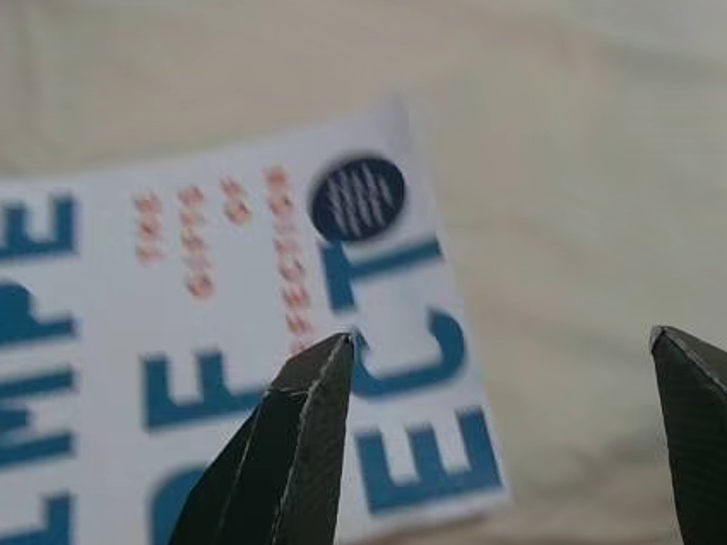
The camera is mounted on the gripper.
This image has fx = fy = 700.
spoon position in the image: Can't see any spoon.
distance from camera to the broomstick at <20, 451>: Not in frame.
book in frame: Yes.
